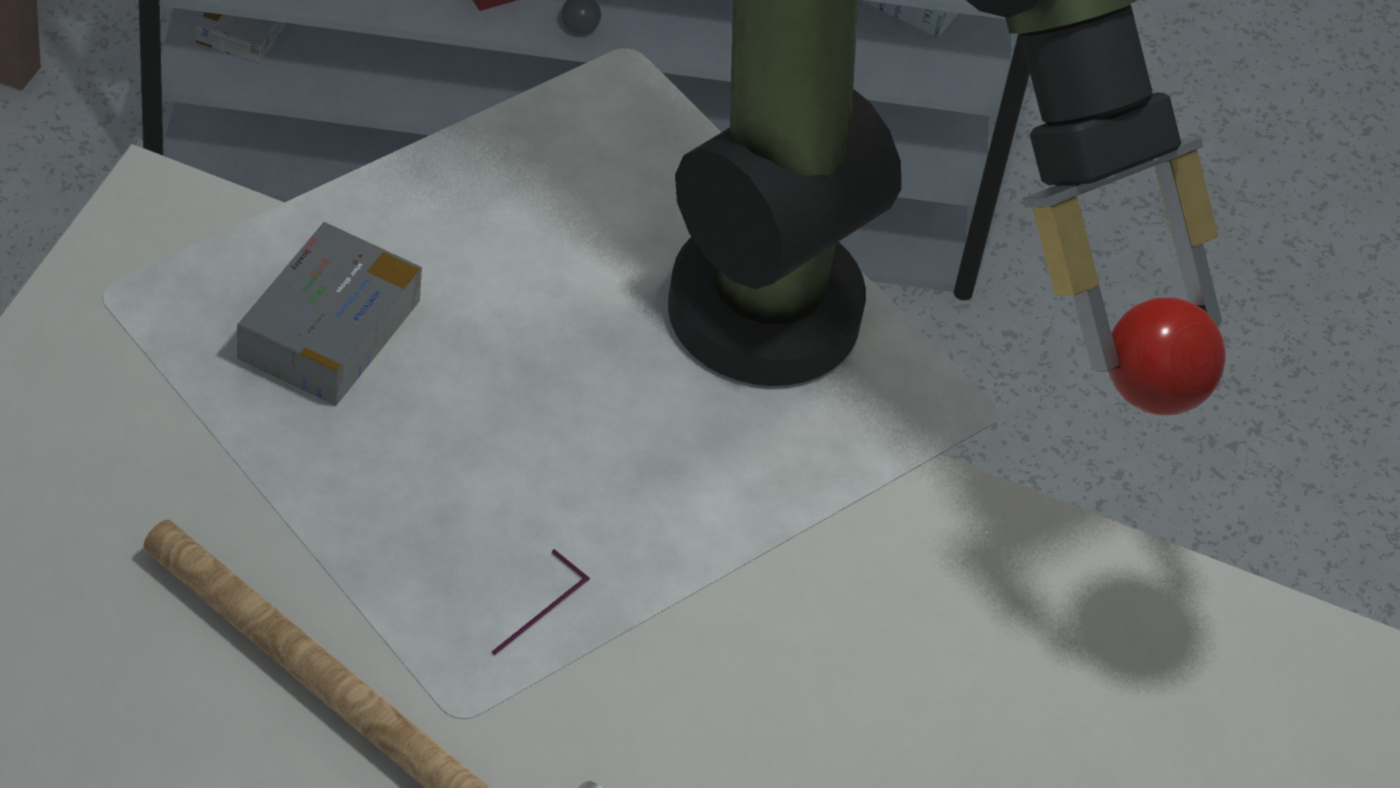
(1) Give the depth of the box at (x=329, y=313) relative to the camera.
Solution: 217 cm
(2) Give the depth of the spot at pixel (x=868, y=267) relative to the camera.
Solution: 344 cm
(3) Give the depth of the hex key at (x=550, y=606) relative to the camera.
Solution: 207 cm
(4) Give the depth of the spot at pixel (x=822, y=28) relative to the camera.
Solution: 202 cm
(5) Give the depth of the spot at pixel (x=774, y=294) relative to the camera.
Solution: 218 cm
